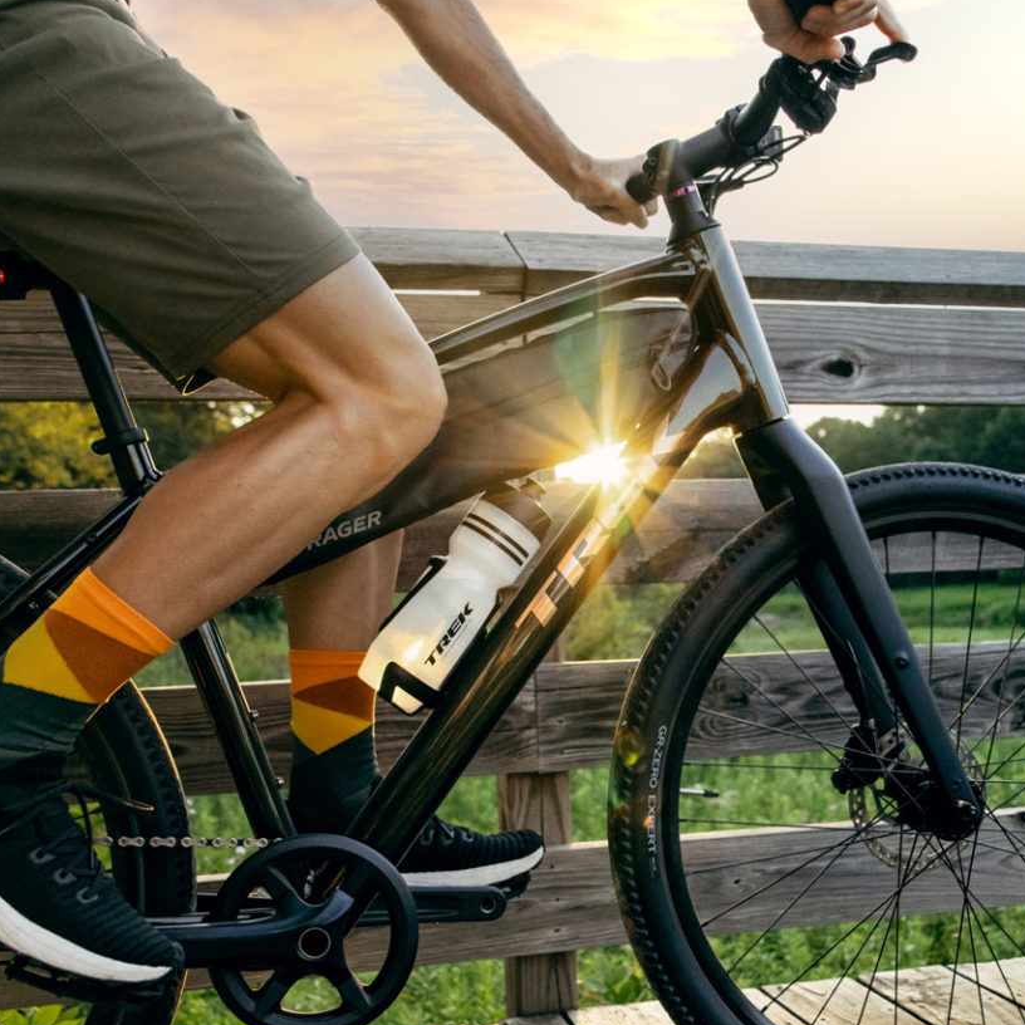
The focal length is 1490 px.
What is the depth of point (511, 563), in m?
1.39
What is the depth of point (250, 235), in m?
1.17
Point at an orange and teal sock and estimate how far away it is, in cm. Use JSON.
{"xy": [47, 682], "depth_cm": 120.7}
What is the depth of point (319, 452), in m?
1.22
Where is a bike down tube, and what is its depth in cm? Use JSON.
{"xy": [549, 603], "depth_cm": 140.6}
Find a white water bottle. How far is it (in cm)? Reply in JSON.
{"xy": [454, 597], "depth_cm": 135.9}
